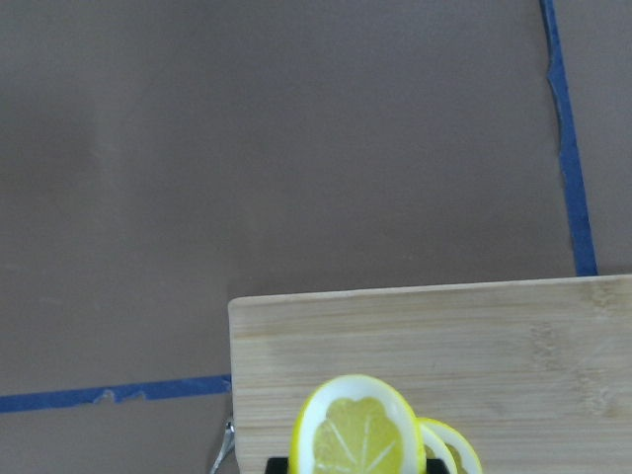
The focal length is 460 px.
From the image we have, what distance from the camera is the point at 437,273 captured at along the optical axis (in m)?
0.245

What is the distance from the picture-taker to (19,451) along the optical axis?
0.891ft

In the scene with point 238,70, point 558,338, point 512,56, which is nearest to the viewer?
point 558,338

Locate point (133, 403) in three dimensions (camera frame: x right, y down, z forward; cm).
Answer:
(-10.6, 9.7, 26.4)

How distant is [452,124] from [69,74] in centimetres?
23.1

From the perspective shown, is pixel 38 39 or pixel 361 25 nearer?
pixel 361 25

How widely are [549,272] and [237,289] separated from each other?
0.168m

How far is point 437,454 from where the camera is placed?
0.192 m

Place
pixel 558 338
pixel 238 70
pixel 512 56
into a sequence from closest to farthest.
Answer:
1. pixel 558 338
2. pixel 512 56
3. pixel 238 70

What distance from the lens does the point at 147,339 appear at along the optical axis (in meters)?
0.265

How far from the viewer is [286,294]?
0.802 ft

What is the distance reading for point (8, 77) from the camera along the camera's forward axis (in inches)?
11.25

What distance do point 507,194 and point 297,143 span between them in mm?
117

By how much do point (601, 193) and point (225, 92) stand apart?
212 mm

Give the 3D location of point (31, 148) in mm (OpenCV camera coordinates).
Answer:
(-176, -54, 281)

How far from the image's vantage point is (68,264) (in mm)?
273

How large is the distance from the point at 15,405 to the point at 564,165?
34.2cm

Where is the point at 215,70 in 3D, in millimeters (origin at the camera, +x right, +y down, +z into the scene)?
(-59, -97, 267)

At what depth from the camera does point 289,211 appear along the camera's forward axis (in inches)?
10.14

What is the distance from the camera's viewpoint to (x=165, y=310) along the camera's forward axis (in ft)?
0.866

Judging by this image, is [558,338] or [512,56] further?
[512,56]

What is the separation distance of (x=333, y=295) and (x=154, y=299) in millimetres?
107
